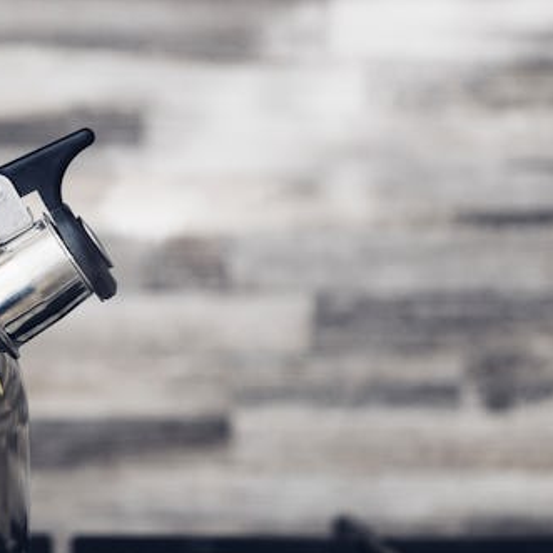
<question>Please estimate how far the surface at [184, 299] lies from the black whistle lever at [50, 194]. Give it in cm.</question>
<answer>They're about 28.2 centimetres apart.</answer>
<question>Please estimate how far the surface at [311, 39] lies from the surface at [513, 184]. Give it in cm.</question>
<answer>They're about 11.4 centimetres apart.</answer>
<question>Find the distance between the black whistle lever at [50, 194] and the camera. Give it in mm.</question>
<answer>Approximately 1038 millimetres.</answer>
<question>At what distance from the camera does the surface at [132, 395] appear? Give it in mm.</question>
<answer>It's roughly 1309 millimetres from the lens.</answer>
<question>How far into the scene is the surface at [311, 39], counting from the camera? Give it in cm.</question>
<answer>Maybe 131.7 centimetres.</answer>
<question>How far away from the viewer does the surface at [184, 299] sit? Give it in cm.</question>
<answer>The camera is 131.1 centimetres from the surface at [184, 299].</answer>
